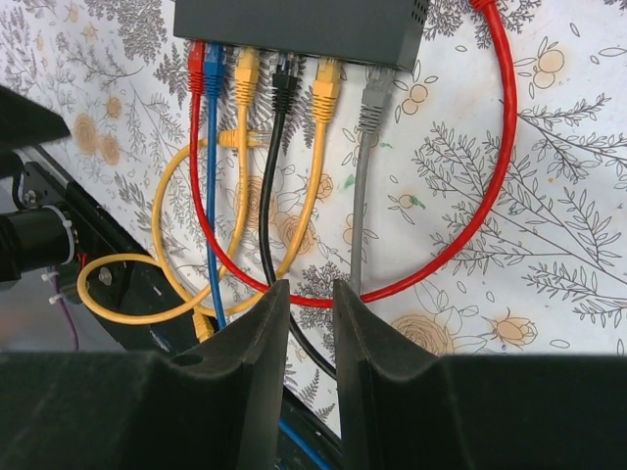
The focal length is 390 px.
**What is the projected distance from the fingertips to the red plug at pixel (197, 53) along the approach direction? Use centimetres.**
17.9 centimetres

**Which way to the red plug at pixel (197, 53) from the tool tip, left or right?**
left

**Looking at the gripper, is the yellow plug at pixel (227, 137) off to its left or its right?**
left

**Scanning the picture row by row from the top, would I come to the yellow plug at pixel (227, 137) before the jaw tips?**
yes

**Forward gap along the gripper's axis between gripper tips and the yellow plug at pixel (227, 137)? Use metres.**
0.145 metres

